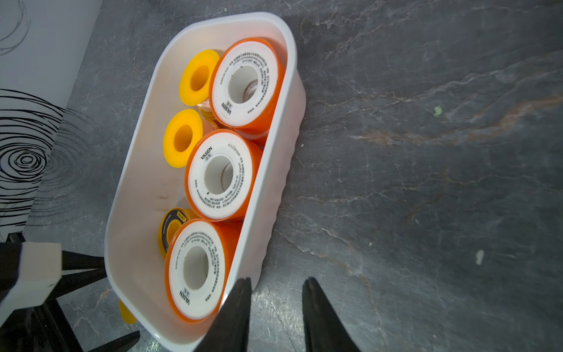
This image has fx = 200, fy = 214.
Measured at the fingertips, my distance to the orange spool seen at (200, 255) is 9.7 cm.
Measured at the fingertips, my distance to the white bowl seen at (149, 192) is 19.6 cm.
